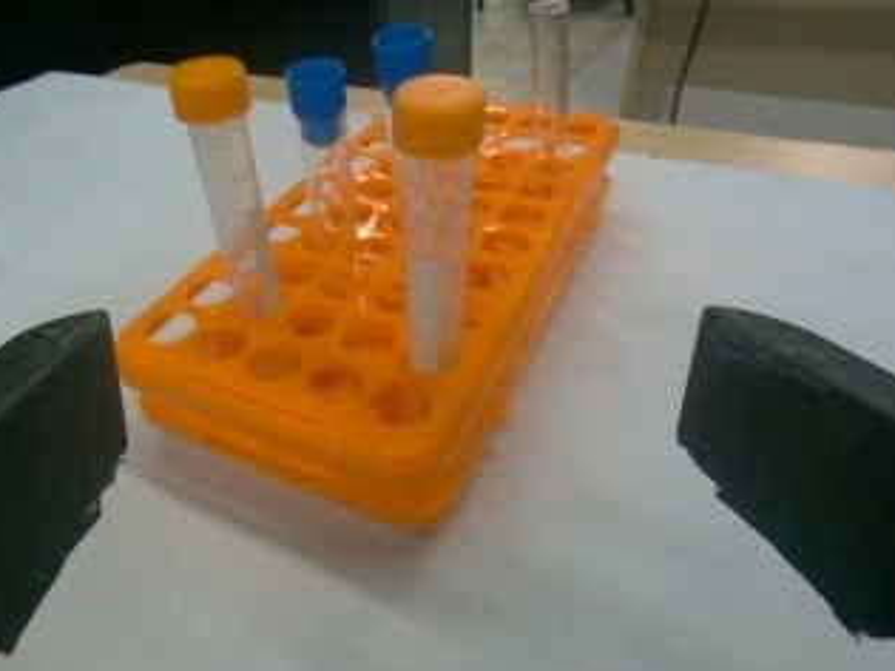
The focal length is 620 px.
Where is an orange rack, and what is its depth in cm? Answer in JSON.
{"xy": [294, 390], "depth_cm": 18.7}
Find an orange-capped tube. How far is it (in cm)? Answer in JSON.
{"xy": [438, 103], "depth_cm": 13.4}
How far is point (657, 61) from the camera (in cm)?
138.2
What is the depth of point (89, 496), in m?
0.083
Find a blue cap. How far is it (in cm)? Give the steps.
Position in the image: (313, 75)
Edges: (315, 58), (315, 143)
Size in pixels = 143 − 58 = 85 px
Real size ≈ 2.3 cm
Distance from the camera = focal length × real size / size in pixels = 620 × 2.3 / 85 = 16.8 cm
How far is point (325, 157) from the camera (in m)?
0.182
